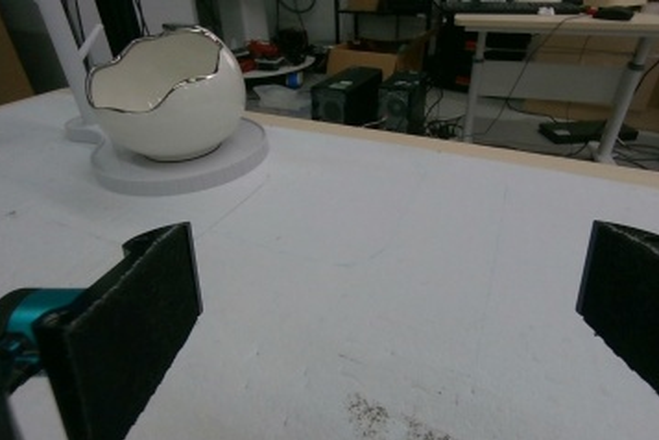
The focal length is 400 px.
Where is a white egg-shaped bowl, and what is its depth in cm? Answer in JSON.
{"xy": [179, 61], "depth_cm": 39.2}
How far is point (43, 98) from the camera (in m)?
0.577
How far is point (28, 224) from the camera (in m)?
0.308
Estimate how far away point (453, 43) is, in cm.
266.8
